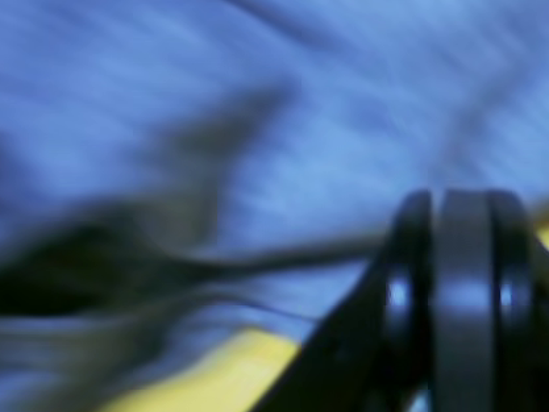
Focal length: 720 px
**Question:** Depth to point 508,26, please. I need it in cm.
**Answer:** 20.0 cm

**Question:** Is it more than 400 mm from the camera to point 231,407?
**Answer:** no

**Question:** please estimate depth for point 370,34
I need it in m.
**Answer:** 0.219 m

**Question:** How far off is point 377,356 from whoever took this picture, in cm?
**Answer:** 8.1 cm

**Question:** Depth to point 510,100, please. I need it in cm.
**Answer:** 19.4 cm

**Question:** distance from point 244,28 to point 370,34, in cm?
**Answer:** 3.9 cm

